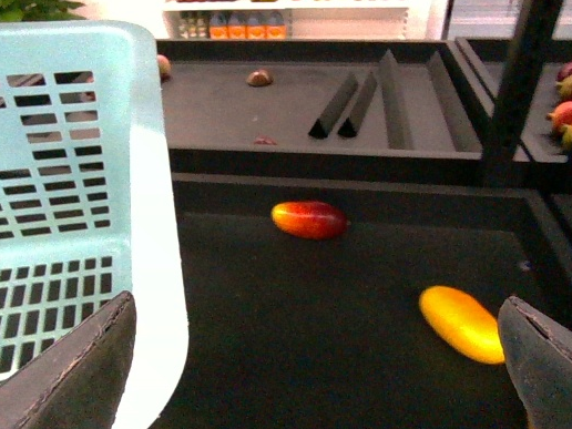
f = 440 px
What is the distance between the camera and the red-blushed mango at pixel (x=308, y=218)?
around 727 mm
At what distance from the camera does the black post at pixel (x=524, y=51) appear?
around 641 mm
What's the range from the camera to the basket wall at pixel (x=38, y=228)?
around 383 mm
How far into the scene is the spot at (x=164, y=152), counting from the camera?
around 222 mm
